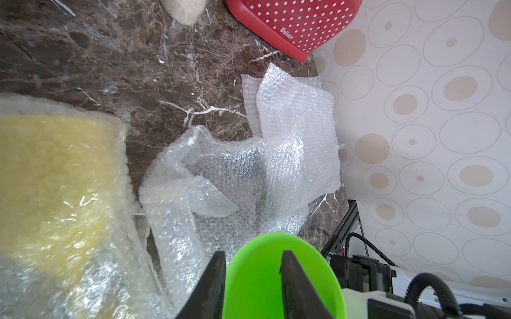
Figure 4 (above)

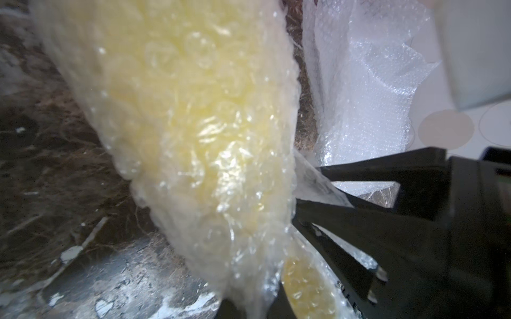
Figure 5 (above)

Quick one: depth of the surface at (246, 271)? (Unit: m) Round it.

about 0.07 metres

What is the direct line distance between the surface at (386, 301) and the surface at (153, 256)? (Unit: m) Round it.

about 0.14 metres

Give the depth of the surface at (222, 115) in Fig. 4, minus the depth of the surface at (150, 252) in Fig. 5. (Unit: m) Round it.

0.19 metres

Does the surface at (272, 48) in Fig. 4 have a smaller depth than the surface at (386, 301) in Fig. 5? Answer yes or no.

no

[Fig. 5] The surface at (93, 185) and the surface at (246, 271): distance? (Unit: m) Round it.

about 0.11 metres

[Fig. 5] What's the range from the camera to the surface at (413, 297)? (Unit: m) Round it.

about 0.07 metres

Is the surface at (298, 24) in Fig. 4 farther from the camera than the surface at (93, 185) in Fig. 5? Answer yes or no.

yes

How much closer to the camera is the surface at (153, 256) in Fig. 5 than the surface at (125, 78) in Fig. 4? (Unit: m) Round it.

0.09 metres

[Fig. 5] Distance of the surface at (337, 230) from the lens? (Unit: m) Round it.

about 0.09 metres

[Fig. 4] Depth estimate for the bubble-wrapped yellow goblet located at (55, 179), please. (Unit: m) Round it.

about 0.12 metres

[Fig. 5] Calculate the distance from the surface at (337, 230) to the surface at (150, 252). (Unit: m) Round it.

about 0.13 metres

